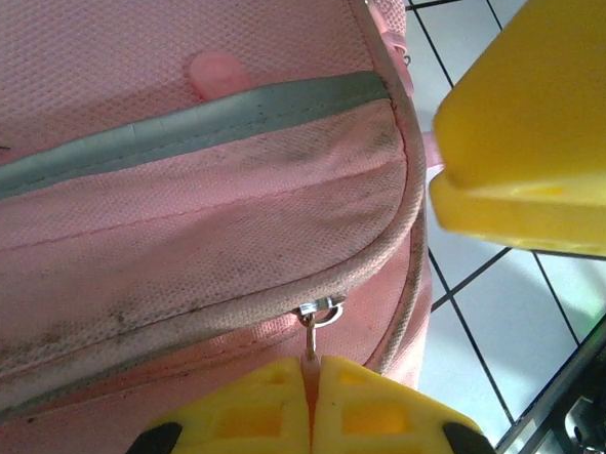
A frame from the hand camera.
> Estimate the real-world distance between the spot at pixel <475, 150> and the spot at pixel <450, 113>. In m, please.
Approximately 0.008 m.
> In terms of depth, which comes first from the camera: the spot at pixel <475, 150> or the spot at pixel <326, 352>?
The spot at pixel <475, 150>.
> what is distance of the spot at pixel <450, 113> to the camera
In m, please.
Approximately 0.065 m.
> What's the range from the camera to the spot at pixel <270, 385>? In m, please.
Approximately 0.077 m.
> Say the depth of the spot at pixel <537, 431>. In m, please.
Approximately 0.279 m.
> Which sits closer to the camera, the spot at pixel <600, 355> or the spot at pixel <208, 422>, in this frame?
The spot at pixel <208, 422>.
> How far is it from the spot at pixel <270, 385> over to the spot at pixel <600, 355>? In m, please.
Approximately 0.356 m.
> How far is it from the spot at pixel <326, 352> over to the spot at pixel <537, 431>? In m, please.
Approximately 0.271 m.
